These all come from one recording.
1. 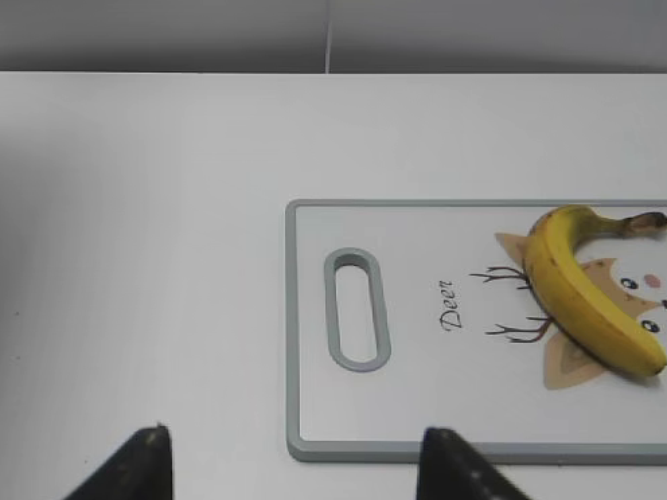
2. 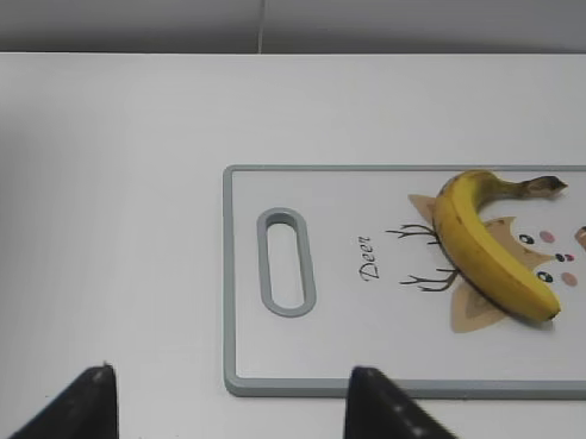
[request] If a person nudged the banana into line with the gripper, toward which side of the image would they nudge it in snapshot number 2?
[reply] Left
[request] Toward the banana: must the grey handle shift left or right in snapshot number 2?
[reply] Right
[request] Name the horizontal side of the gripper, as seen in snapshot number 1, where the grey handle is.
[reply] Right
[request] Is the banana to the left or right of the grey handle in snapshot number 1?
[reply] Right
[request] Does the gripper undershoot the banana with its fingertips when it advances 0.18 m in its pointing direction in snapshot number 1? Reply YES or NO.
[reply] YES
